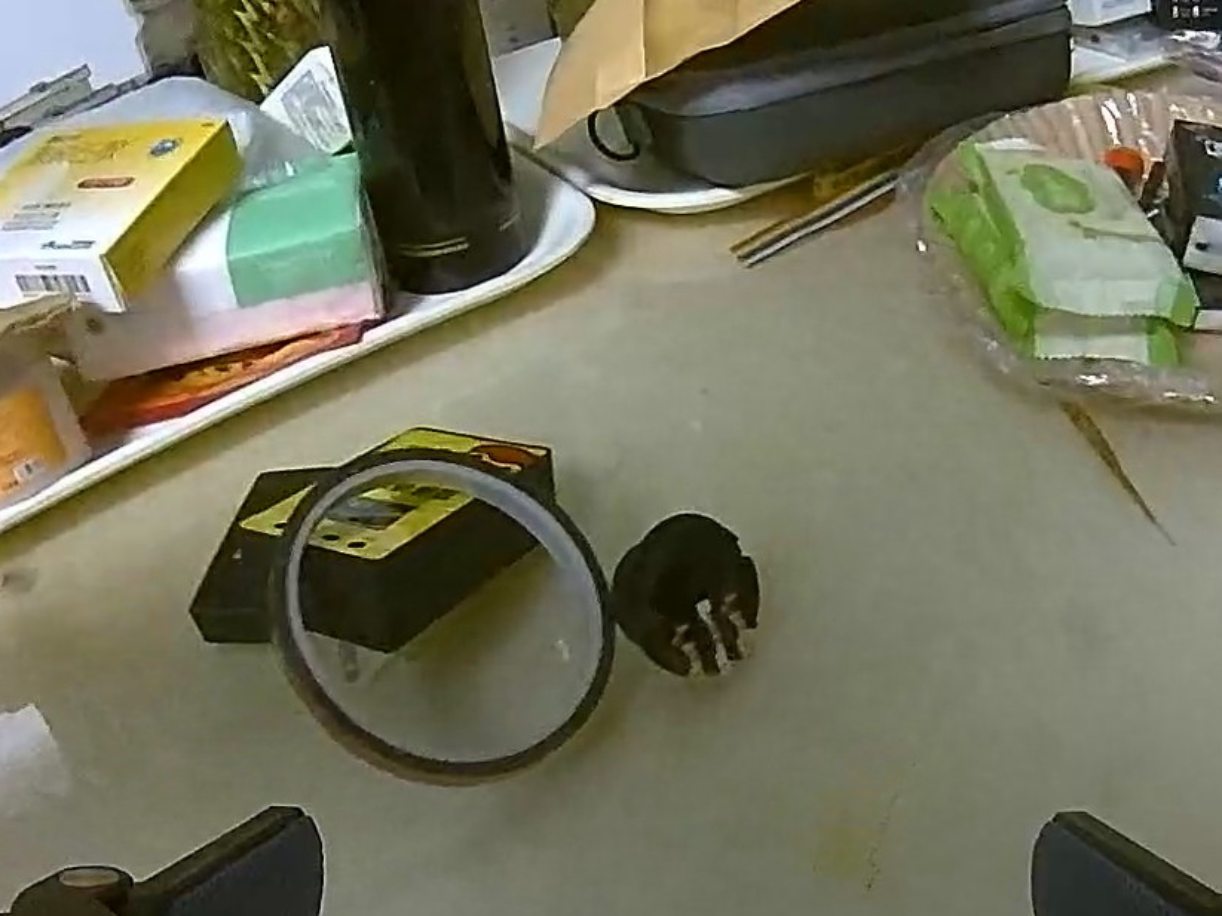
Question: Suppose the robot wants the black flask dead centre in its view. Should it rotate the camera left or right?
Answer: left

Question: Which side of the image, right or left, is nearer to the black flask?
Answer: left

